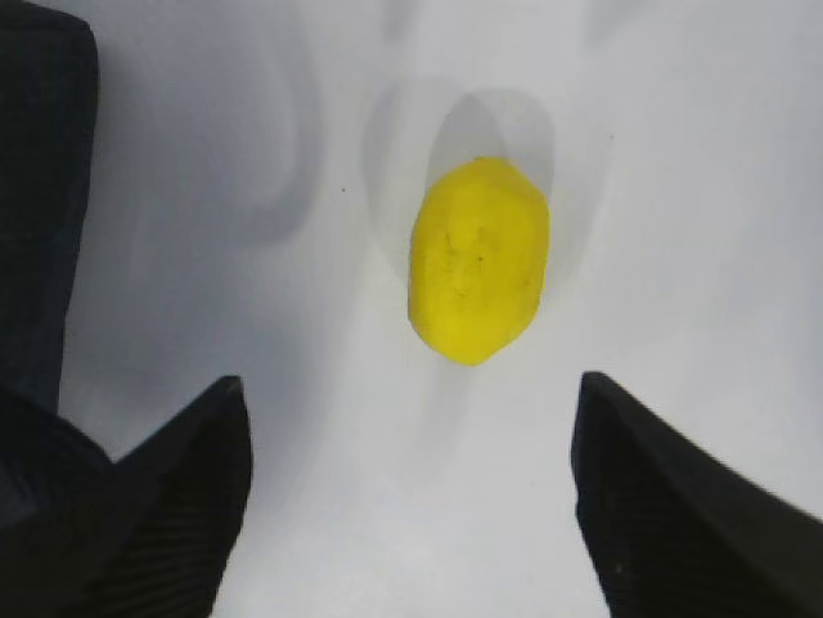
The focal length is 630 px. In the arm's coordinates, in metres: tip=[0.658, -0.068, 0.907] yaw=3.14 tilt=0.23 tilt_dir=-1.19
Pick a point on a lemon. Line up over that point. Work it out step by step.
Lemon: at (480, 258)
Where the gripper would land: (425, 311)
Error right in the image ≈ 0.016 m
Error up in the image ≈ 0.017 m
Image right, in the arm's axes = (cos(yaw), sin(yaw)) = (cos(3.14), sin(3.14)) = (-1.000, 0.002)
Image up, in the arm's axes = (-sin(yaw), cos(yaw)) = (-0.002, -1.000)
Move = error right × image right + error up × image up = 0.016 × (-1.000, 0.002) + 0.017 × (-0.002, -1.000) = (-0.016, -0.017) m
Goal = tip + move = (0.658, -0.068) + (-0.016, -0.017) = (0.642, -0.085) m
Length of the move = √((-0.016)² + (-0.017)²) = 0.023 m
Lined up before the move (within 0.02 m)? 0.023 ≥ 0.02, so no
